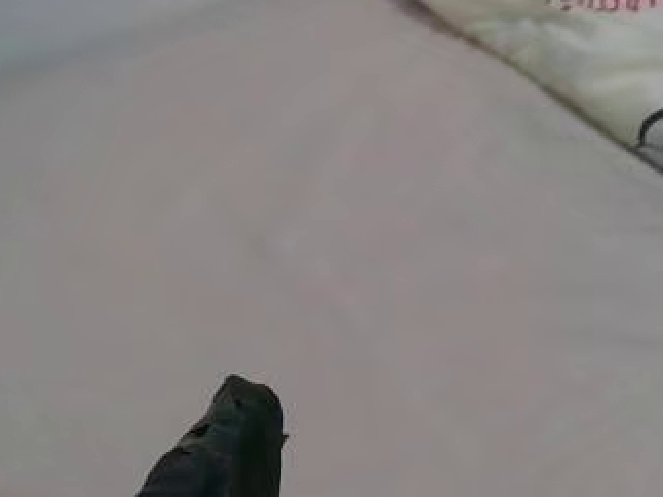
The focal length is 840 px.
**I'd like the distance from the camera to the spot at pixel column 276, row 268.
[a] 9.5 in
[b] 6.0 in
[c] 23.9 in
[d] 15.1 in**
c

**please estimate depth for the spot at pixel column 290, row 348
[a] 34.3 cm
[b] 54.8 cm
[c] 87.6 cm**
b

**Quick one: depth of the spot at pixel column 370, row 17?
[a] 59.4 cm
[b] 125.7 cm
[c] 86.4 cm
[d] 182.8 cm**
c

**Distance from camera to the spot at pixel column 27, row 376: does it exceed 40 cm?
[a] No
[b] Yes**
b

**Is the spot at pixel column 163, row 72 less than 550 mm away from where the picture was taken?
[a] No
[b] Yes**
a

